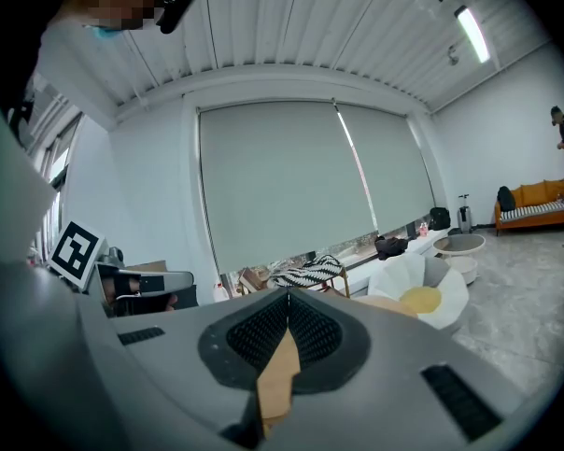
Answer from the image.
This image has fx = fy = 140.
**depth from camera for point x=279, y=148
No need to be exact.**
1.4 m

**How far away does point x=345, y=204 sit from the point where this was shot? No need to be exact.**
1.4 m

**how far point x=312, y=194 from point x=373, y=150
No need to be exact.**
1.2 m

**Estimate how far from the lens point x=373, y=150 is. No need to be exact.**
1.5 m

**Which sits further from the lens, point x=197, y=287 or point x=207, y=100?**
point x=207, y=100

